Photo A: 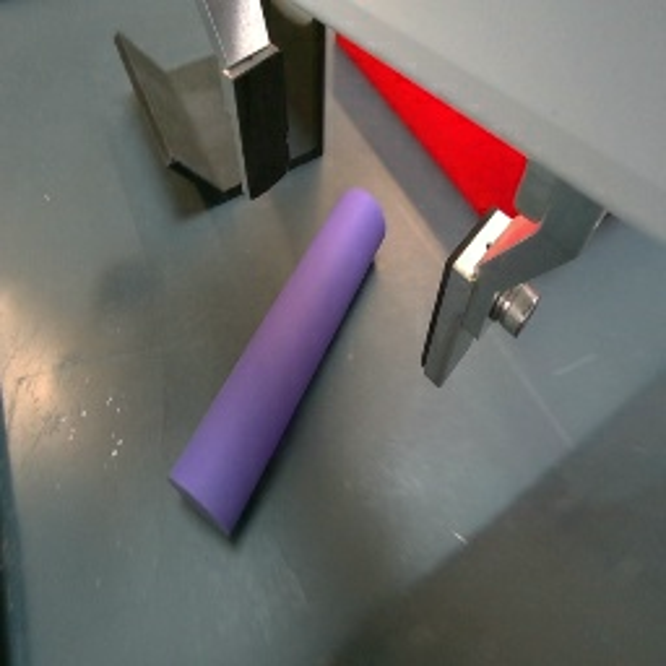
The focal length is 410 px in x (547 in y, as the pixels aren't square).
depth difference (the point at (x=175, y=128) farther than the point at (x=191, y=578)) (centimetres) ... 9.0
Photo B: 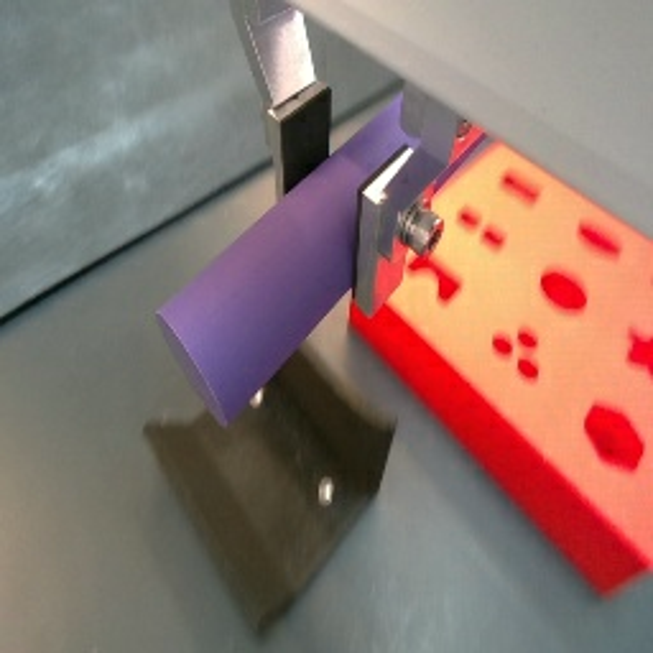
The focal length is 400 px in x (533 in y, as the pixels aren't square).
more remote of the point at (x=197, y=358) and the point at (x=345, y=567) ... point at (x=345, y=567)
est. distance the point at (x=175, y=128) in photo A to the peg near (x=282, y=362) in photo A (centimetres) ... 15.9
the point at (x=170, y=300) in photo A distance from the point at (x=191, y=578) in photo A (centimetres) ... 11.7
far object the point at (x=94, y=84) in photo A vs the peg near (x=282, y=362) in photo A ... point at (x=94, y=84) in photo A
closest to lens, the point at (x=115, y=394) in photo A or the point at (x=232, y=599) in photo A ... point at (x=232, y=599) in photo A
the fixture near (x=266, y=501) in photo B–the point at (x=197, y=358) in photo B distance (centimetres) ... 17.6
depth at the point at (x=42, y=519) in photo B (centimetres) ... 26.2
